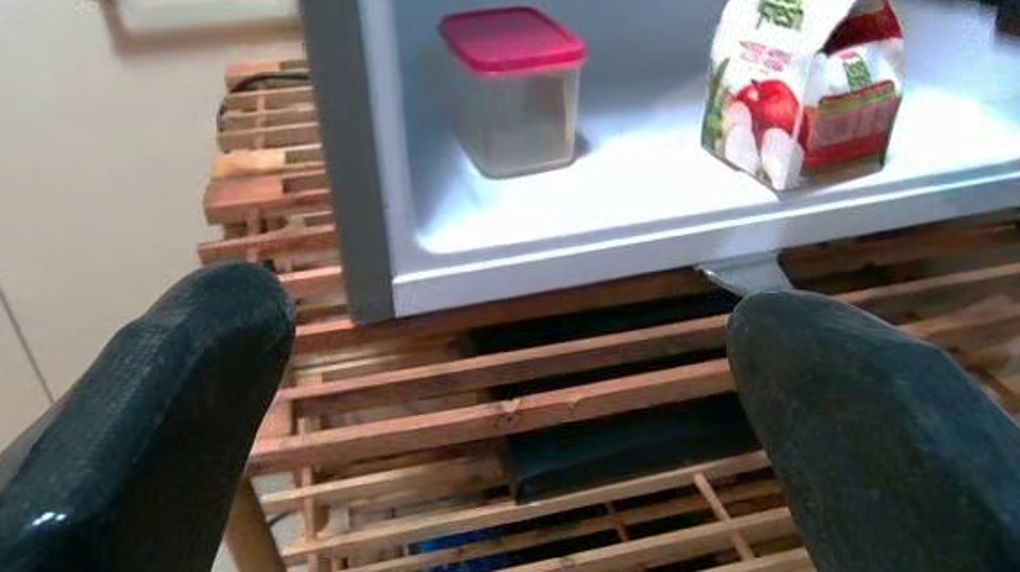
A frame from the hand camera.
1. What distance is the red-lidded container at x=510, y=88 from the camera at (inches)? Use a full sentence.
The z-distance from the camera to the red-lidded container at x=510, y=88 is 14.1 in.
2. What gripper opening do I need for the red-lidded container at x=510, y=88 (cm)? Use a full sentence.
The breadth of the red-lidded container at x=510, y=88 is about 7.2 cm.
